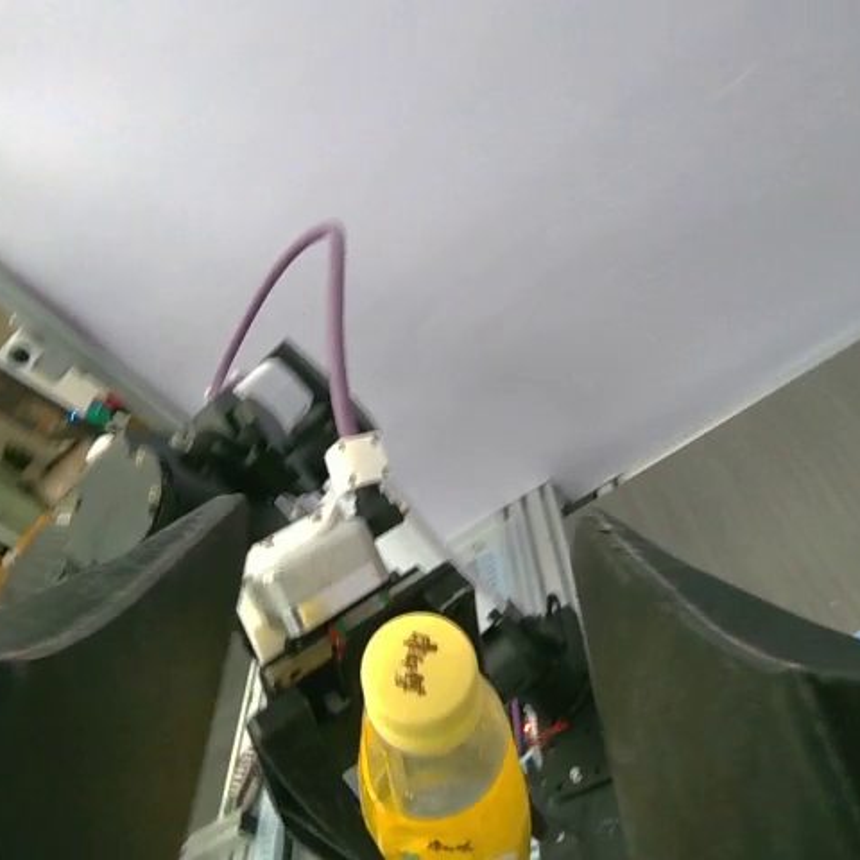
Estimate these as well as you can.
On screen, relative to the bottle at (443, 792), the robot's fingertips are higher.
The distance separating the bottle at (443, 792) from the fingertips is 0.09 m.
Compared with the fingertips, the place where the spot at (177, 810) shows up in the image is lower.
